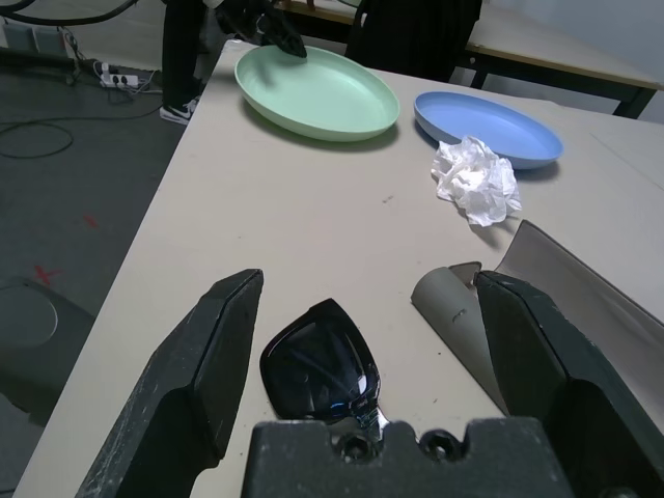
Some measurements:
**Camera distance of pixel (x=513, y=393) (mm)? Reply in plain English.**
It's about 98 millimetres away.

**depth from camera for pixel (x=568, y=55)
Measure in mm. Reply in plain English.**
Roughly 1276 millimetres.

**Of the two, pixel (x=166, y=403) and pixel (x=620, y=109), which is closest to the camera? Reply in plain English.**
It's pixel (x=166, y=403).

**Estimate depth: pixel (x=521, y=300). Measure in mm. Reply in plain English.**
100 millimetres, roughly.

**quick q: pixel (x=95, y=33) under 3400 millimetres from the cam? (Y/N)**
Y

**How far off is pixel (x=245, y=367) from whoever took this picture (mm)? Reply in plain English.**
It's 106 millimetres away.

